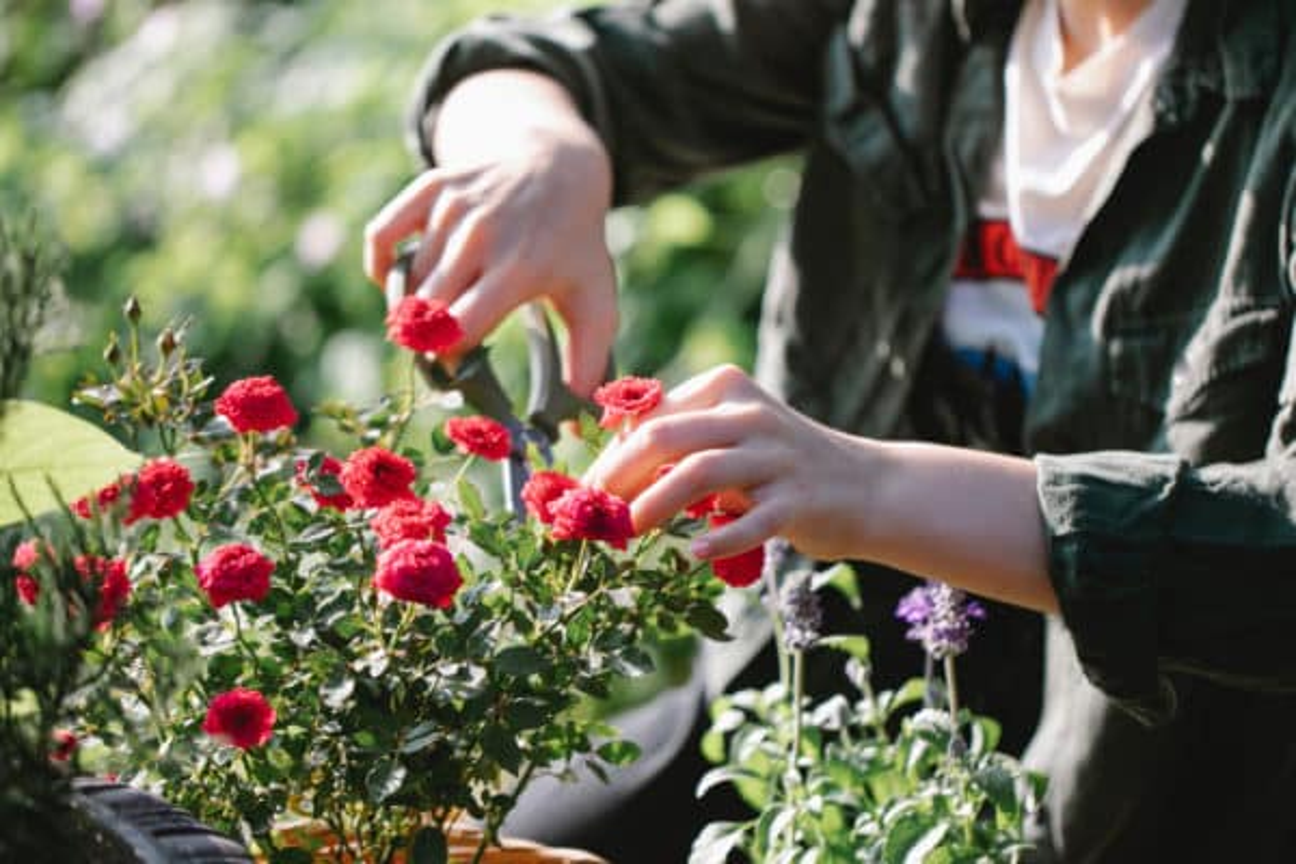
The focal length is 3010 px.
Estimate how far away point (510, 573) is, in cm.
129.7
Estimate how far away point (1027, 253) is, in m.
1.642
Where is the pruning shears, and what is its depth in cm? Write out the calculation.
Position in the image: (493, 394)
Edges: (398, 255), (551, 461)
Apparent size = sqrt((551 - 398)**2 + (461 - 255)**2) = 257 px
Real size ~ 12.5 cm
Depth = focal length * real size / apparent size = 3010 * 12.5 / 257 = 146.4 cm
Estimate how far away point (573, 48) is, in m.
1.751
